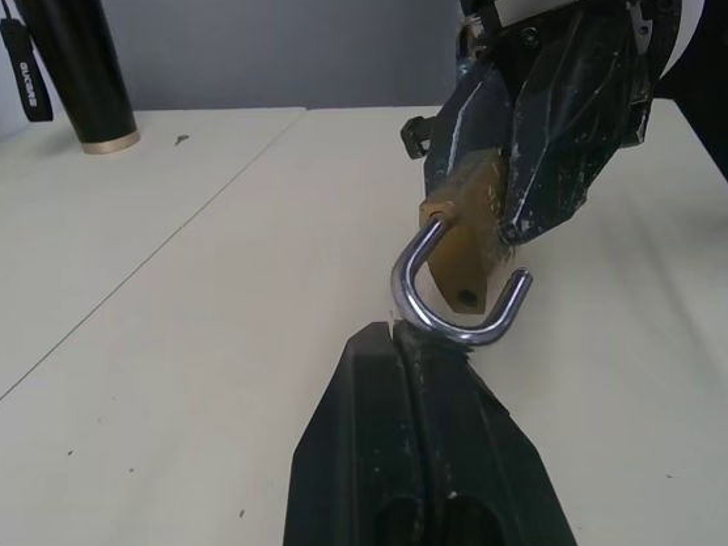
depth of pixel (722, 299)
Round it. Around 26 centimetres.
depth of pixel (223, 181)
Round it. Around 47 centimetres.
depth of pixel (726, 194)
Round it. Around 34 centimetres.
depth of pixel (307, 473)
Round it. Around 6 centimetres.
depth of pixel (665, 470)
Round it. Around 18 centimetres.
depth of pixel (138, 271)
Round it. Around 35 centimetres.
